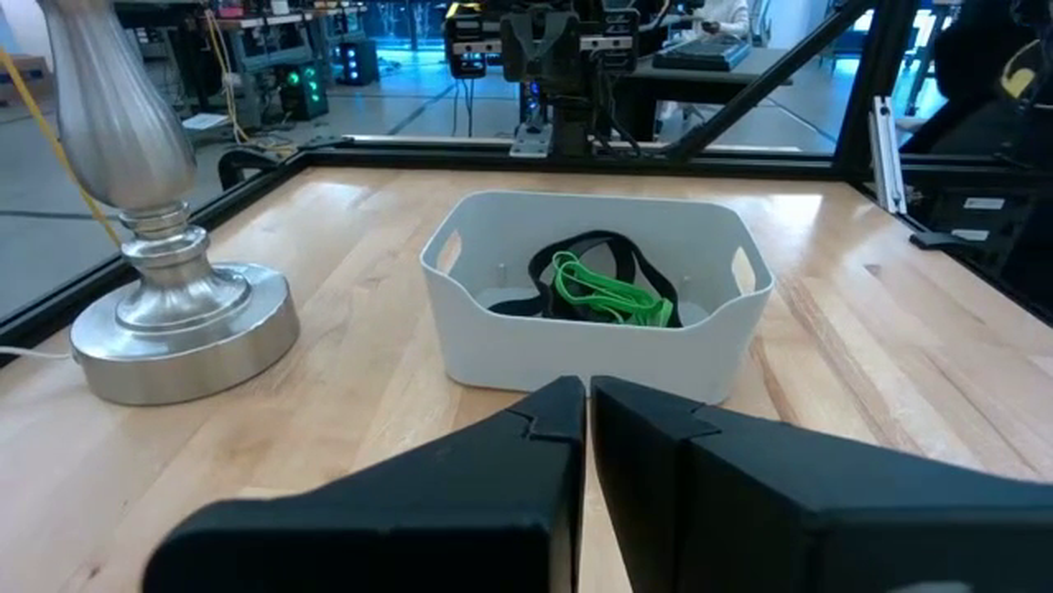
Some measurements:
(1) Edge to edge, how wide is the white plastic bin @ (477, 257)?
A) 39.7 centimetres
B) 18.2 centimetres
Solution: B) 18.2 centimetres
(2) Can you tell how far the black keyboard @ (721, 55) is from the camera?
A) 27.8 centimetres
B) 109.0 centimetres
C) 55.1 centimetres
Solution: B) 109.0 centimetres
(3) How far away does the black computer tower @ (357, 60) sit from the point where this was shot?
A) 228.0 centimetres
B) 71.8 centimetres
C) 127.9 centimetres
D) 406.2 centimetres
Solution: D) 406.2 centimetres
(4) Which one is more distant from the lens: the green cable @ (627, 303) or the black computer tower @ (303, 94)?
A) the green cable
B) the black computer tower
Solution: B) the black computer tower
